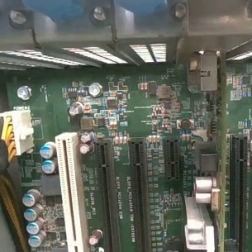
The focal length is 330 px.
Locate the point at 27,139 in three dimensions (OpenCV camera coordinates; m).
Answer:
(-0.056, 0.008, 0.199)

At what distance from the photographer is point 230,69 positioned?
19.0 cm

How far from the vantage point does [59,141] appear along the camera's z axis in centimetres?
19.3

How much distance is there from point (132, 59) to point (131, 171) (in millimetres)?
72

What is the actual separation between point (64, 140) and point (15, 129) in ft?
0.086

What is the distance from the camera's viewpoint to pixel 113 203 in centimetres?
20.7

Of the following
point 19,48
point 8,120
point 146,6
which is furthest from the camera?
point 8,120

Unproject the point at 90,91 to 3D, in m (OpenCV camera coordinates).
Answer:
(-0.020, -0.020, 0.201)

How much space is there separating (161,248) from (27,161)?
4.00 inches

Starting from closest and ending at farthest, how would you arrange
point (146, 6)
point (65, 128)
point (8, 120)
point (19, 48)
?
point (146, 6) → point (19, 48) → point (8, 120) → point (65, 128)

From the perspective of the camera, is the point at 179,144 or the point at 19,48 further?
the point at 179,144

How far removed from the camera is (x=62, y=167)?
0.197 meters

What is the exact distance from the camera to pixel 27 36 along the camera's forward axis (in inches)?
3.59

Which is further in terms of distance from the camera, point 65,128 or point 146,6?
point 65,128

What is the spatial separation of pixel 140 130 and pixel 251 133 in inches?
2.71

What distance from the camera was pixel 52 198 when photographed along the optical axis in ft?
0.699

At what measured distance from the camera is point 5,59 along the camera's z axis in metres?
0.137

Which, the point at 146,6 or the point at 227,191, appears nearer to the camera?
the point at 146,6

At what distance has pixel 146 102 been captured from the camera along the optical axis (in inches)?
7.81

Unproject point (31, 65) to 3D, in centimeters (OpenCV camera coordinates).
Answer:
(-4.7, -3.0, 17.6)

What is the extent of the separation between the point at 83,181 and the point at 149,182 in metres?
0.041

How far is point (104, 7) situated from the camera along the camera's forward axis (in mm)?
86

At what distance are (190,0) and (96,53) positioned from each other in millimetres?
50
